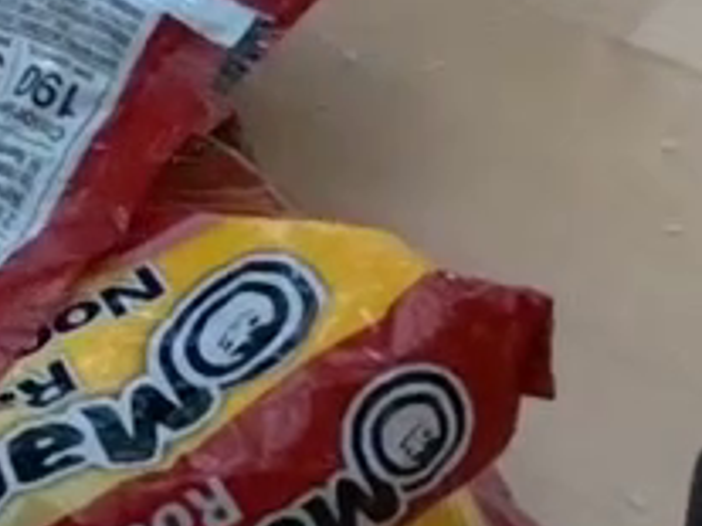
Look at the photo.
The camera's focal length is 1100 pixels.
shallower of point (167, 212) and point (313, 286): Point (313, 286)
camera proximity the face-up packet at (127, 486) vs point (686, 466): The face-up packet at (127, 486)
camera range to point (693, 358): 17.9 centimetres
